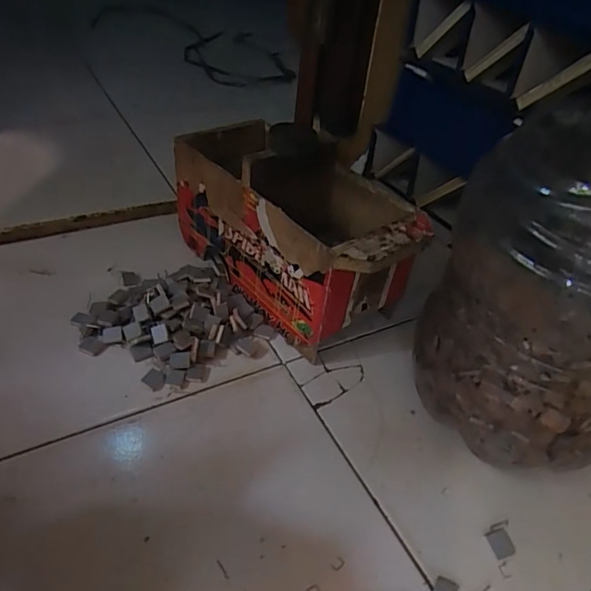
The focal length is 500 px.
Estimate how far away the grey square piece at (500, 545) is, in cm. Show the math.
Opposite edges: (493, 530), (508, 557)
Actual size: about 3.0 cm
Size in pixels = sqrt((508 - 493)^2 + (557 - 530)^2) = 31 px
Distance = focal length * actual size / size in pixels = 500 * 3.0 / 31 = 48.4 cm
